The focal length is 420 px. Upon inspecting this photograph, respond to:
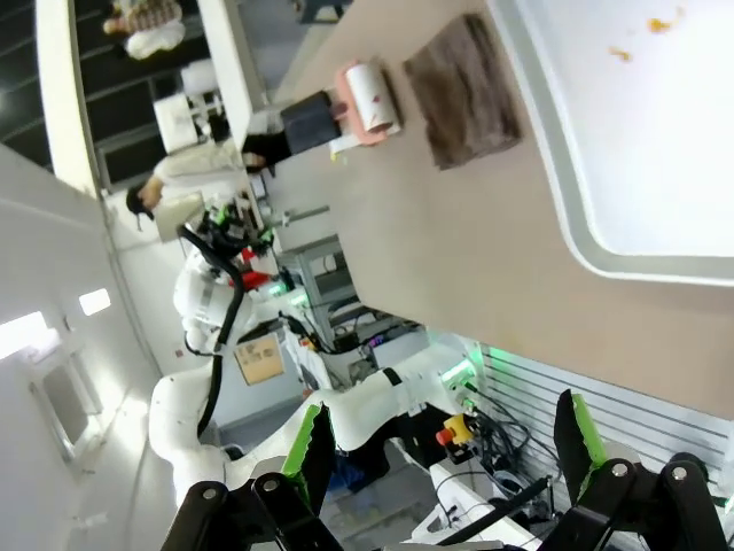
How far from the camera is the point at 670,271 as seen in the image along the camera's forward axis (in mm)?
275

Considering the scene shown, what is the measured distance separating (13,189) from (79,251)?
1436 millimetres

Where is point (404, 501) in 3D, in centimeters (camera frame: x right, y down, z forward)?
(39.1, 189.8, 338.7)

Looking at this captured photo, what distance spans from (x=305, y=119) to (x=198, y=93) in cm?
505.0

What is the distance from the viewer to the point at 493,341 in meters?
0.60

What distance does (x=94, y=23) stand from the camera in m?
4.64

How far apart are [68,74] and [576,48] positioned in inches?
270.62

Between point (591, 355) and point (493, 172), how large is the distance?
0.796 feet

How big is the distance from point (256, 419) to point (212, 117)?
4.16 m

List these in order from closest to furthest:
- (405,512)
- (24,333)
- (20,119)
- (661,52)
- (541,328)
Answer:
(661,52) → (541,328) → (24,333) → (405,512) → (20,119)

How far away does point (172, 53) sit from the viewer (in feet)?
17.57

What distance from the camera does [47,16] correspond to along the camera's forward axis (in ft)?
13.42

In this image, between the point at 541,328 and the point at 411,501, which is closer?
the point at 541,328

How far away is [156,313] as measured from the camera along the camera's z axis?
5613 mm

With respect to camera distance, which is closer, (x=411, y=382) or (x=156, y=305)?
(x=411, y=382)

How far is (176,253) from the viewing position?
5657 mm

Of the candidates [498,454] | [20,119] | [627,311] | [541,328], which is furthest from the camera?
[20,119]

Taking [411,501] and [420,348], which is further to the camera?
[411,501]

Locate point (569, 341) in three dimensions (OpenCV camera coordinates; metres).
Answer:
(0.247, 0.063, 0.450)

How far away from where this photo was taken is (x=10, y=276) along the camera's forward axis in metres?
2.26

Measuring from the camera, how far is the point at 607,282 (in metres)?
0.37

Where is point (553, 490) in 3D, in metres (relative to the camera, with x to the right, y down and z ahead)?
(0.417, 0.439, 0.765)

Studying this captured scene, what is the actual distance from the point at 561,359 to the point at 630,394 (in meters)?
0.18
